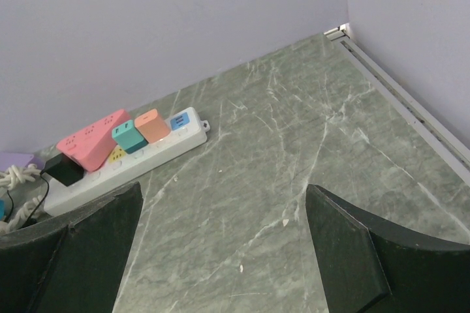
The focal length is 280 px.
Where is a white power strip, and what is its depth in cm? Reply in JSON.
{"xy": [65, 198], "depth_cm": 47.3}
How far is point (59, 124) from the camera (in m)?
0.648
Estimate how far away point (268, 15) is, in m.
0.554
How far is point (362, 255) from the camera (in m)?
0.084
